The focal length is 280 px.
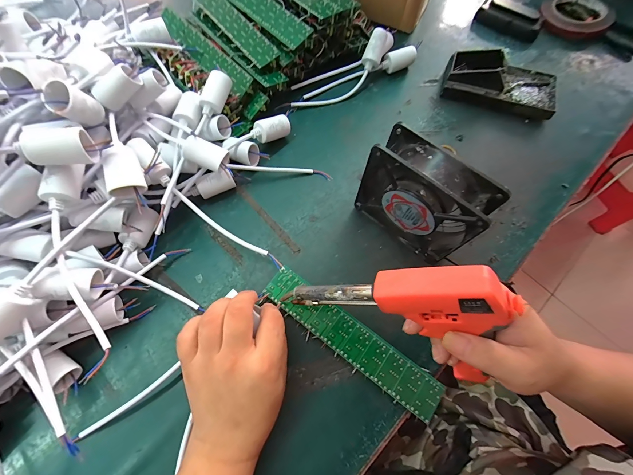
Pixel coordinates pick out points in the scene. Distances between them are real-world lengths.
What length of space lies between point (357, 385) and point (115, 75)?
0.397 m

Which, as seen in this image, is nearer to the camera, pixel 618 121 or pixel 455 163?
pixel 455 163

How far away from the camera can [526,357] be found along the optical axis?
0.663 feet

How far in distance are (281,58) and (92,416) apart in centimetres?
46.8

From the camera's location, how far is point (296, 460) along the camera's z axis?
0.848ft

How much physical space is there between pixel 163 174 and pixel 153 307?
0.481 feet

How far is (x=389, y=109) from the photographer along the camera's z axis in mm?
420

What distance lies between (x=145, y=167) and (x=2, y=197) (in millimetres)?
111

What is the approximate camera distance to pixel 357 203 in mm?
349

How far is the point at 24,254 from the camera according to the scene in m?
0.252

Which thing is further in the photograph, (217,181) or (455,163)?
(217,181)

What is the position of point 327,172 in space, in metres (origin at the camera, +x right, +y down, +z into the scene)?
(0.014, -0.088, 0.376)

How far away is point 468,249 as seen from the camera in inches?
13.39

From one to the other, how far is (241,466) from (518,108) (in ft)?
1.795

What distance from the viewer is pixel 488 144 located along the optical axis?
410 mm

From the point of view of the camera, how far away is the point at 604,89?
43.8cm

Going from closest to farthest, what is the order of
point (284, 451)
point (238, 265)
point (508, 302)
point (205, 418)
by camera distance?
point (508, 302), point (205, 418), point (284, 451), point (238, 265)

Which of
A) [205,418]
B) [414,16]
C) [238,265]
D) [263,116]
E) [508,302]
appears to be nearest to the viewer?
[508,302]

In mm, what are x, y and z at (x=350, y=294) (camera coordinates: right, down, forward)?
(29, 48, 235)

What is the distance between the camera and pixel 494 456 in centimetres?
30.3

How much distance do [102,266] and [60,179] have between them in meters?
0.087

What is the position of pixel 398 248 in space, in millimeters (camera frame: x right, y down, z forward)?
(100, 14, 342)

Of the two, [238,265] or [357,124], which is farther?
[357,124]
